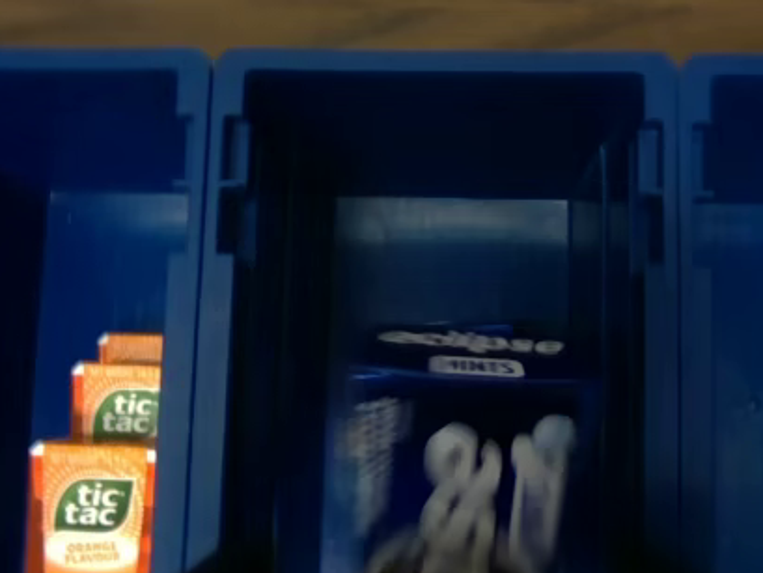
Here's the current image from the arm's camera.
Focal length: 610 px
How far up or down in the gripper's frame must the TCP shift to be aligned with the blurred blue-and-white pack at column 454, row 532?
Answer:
down 4.6 centimetres
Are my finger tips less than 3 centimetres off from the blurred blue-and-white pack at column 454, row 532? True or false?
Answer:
false
